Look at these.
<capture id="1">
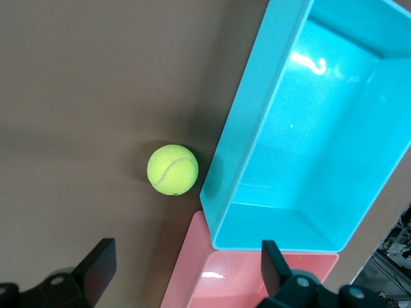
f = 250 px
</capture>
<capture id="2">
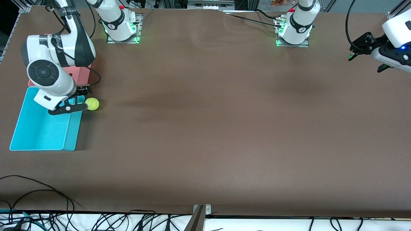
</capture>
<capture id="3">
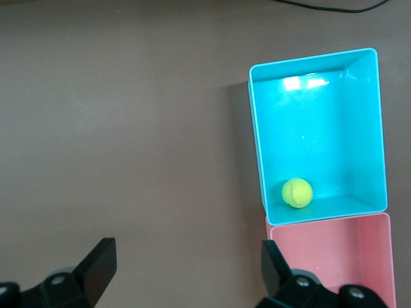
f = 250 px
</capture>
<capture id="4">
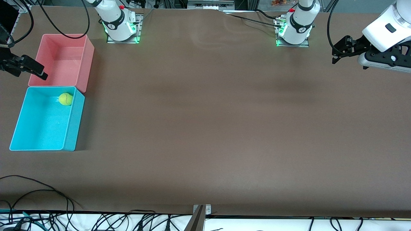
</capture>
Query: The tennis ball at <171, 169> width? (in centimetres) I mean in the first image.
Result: Around 6.5 centimeters.
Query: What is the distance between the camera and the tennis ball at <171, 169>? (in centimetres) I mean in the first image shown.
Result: Around 29.9 centimeters.
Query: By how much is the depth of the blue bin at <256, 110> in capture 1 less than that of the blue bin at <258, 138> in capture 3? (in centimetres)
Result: 20.8 centimeters.
